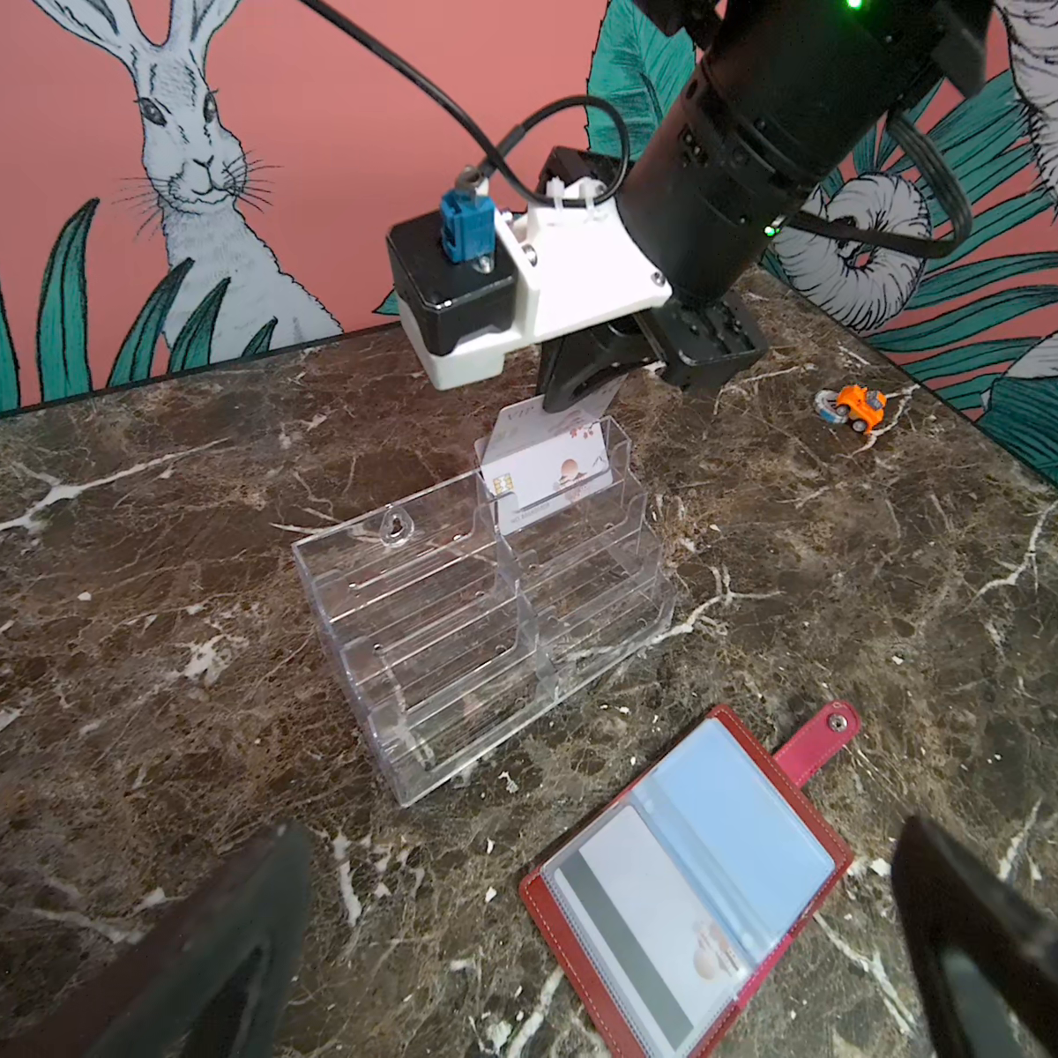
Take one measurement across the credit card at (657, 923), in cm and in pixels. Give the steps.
Physical size: about 5.6 cm
Edge pixels: (601, 965), (697, 895)
Size in the image = sqrt((697 - 601)^2 + (965 - 895)^2) = 119 px
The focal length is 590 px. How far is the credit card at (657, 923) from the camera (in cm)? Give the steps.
Distance = focal length * physical size / size in the image = 590 * 5.6 / 119 = 27.8 cm
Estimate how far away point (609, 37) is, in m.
0.558
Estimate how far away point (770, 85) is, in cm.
17.6
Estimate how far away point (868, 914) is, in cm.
32.1
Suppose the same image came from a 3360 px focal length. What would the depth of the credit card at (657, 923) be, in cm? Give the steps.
Distance = focal length * physical size / size in the image = 3360 * 5.6 / 119 = 158.1 cm
